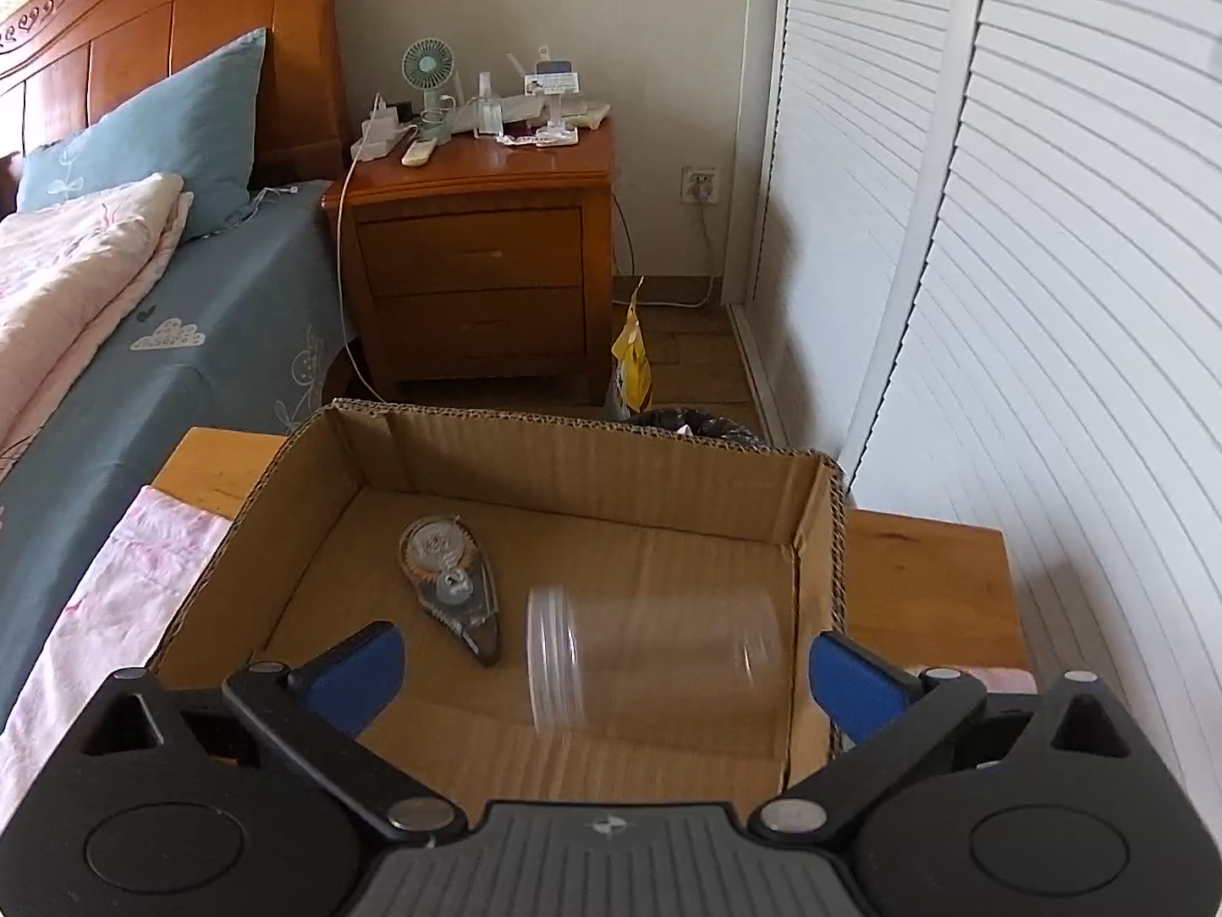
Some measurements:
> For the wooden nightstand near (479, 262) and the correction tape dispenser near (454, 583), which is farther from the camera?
The wooden nightstand
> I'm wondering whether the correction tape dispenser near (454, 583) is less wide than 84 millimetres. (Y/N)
Y
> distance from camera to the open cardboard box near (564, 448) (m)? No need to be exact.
0.29 metres
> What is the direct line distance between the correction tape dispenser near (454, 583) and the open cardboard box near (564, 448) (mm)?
80 millimetres
